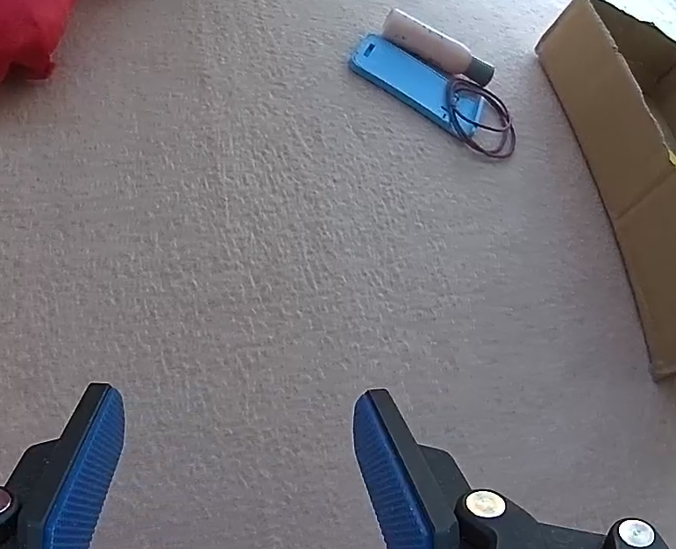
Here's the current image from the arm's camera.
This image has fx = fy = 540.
Point (292, 401) appears at a camera distance of 0.185 metres.
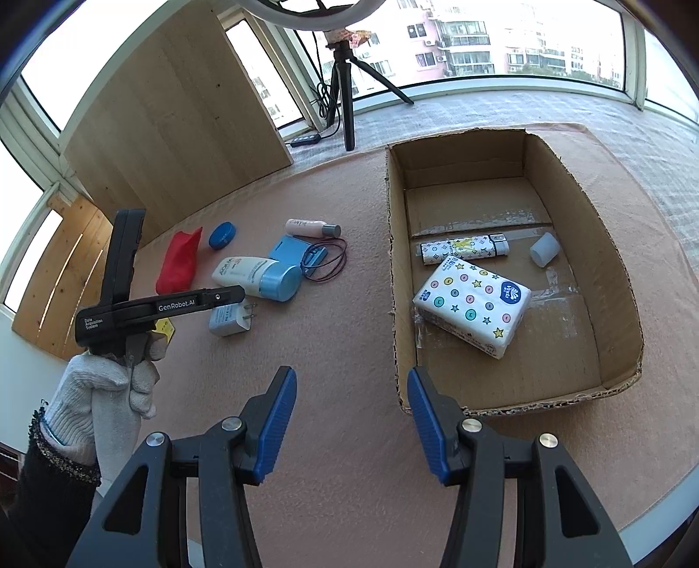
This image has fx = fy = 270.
Point (124, 290) appears at a camera distance of 0.154 metres.
